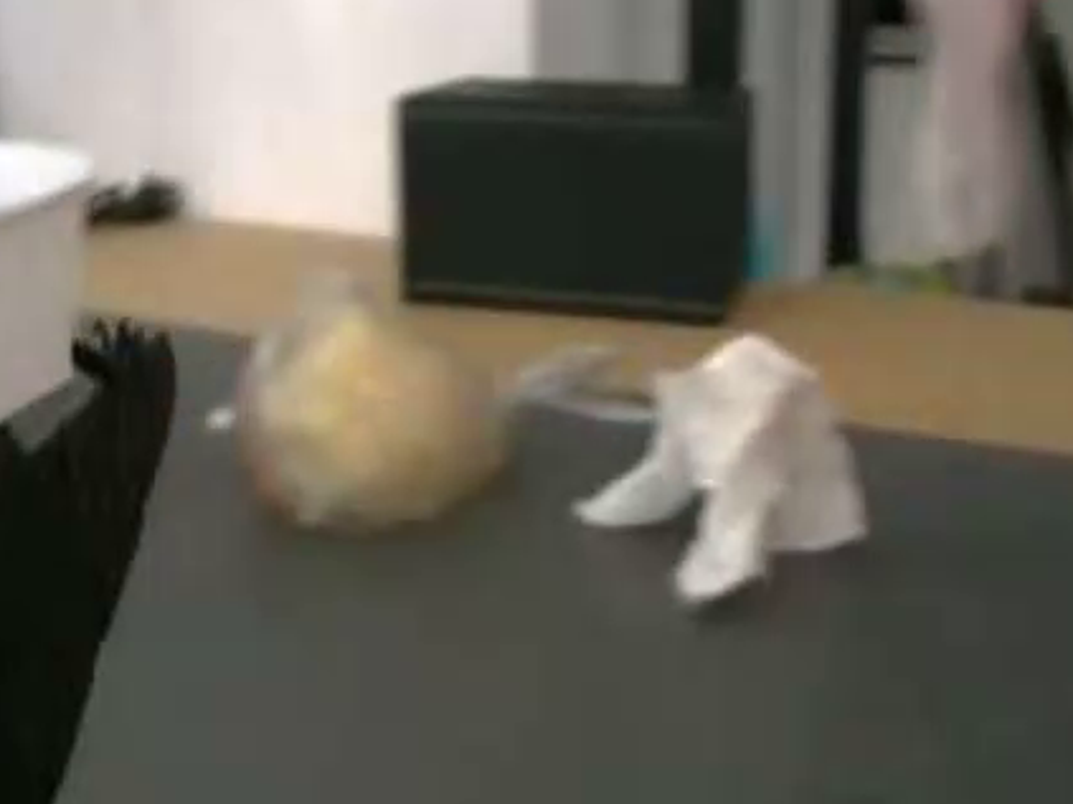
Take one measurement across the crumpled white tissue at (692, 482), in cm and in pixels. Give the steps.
Actual size: about 9.4 cm
Opposite edges: (595, 524), (835, 422)
Apparent size = sqrt((835 - 595)^2 + (524 - 422)^2) = 261 px
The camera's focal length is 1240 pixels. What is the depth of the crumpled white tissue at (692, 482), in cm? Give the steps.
Distance from the camera = focal length * actual size / apparent size = 1240 * 9.4 / 261 = 44.7 cm
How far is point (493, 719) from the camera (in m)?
0.367
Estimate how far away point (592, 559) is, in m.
0.457
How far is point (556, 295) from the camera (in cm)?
72.6
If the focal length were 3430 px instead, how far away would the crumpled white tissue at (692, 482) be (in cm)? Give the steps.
Distance from the camera = focal length * actual size / apparent size = 3430 * 9.4 / 261 = 123.5 cm
